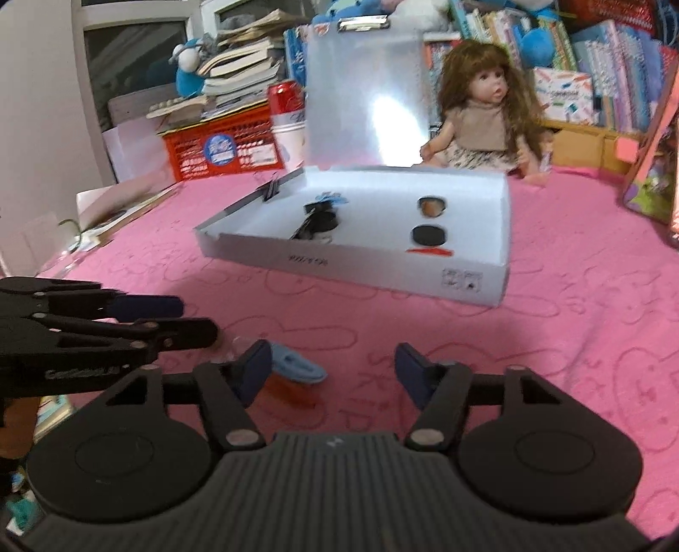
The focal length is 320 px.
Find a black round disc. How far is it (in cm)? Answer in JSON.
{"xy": [425, 234], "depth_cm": 28.6}
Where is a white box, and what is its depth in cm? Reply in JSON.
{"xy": [366, 252], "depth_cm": 22.3}
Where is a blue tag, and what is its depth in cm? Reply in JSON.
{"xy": [220, 146], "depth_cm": 67.4}
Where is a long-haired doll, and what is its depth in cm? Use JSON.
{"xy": [491, 112], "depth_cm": 40.1}
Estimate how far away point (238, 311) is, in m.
0.240
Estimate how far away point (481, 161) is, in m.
0.450
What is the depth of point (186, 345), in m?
0.161
